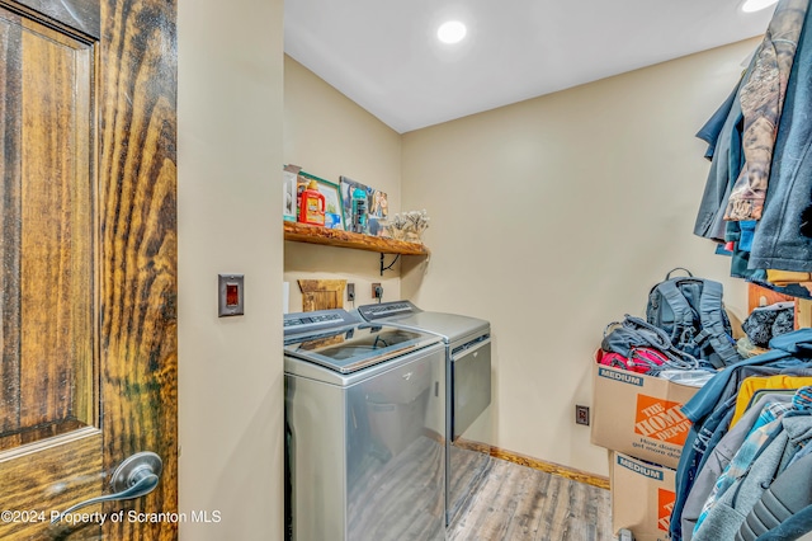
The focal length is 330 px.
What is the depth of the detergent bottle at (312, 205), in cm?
182.6
